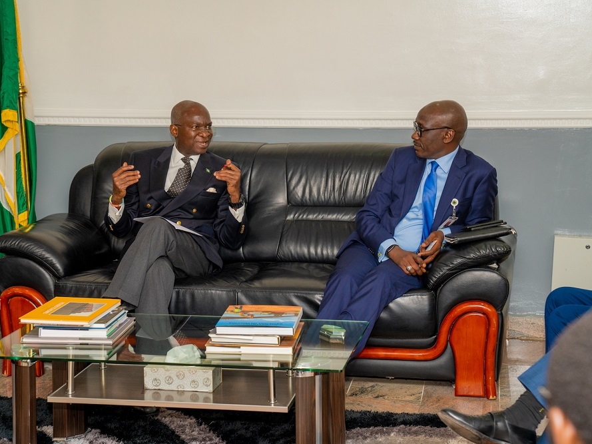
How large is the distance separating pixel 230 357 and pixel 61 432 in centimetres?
78

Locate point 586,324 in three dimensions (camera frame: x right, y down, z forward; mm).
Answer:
(283, 100, 676)

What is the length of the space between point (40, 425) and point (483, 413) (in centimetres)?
167

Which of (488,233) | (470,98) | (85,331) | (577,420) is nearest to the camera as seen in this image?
(577,420)

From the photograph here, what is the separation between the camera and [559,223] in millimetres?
3654

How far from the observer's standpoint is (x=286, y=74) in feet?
12.6

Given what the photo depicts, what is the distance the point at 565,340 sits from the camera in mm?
681

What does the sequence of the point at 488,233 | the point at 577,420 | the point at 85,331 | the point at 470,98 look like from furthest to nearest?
the point at 470,98
the point at 488,233
the point at 85,331
the point at 577,420

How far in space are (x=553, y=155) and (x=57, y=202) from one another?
2817 millimetres

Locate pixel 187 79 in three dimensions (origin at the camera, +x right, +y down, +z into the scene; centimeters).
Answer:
(-61, -81, 390)

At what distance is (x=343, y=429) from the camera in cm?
229

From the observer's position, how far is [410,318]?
2.83 meters

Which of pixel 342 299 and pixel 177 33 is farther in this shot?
pixel 177 33

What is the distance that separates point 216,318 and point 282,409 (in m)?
0.51

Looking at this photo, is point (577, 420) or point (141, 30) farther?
point (141, 30)

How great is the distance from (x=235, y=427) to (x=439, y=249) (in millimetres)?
1131

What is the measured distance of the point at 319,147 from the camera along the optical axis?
3.59 m

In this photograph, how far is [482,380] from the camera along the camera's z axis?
282 centimetres

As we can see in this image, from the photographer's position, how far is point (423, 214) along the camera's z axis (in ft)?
10.3

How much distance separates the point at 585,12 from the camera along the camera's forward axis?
3.52 meters

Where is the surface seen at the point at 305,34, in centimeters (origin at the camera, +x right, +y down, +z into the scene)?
(5, -102, 378)

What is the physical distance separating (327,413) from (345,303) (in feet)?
2.02
